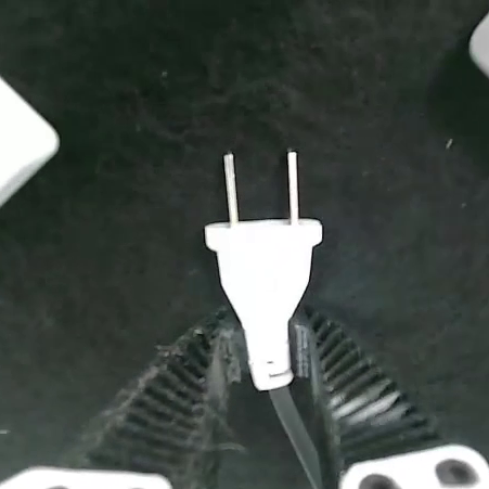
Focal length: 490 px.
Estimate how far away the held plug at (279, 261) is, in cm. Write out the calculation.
True size ≈ 2.1 cm
Endpoints: (221, 281), (311, 251)
Size in pixels = √((311 − 221)² + (281 − 251)²) = 95 px
Distance = focal length × true size ÷ size in pixels = 490 × 2.1 ÷ 95 = 10.8 cm
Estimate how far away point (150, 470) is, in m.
0.080
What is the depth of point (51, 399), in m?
0.125
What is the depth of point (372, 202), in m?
0.110
